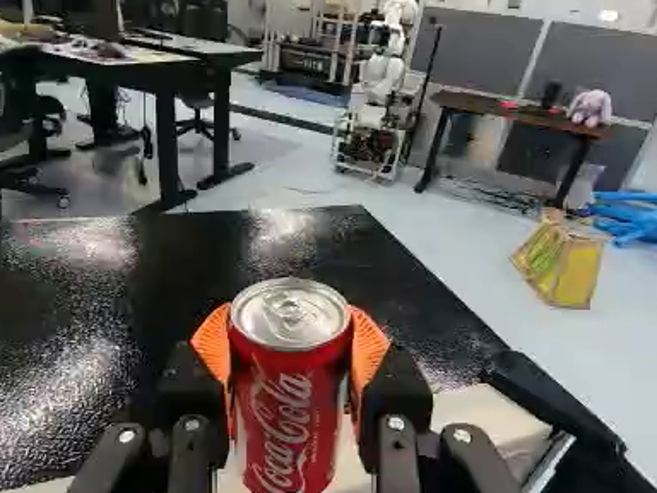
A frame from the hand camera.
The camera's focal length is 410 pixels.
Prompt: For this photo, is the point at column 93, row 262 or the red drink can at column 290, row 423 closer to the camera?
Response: red drink can at column 290, row 423

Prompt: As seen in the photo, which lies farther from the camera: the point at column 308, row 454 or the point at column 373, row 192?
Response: point at column 373, row 192

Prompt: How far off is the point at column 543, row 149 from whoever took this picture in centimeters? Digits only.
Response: 307.1

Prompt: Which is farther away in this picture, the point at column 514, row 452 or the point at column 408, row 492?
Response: point at column 514, row 452

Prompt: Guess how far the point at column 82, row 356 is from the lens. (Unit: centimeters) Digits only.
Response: 30.2

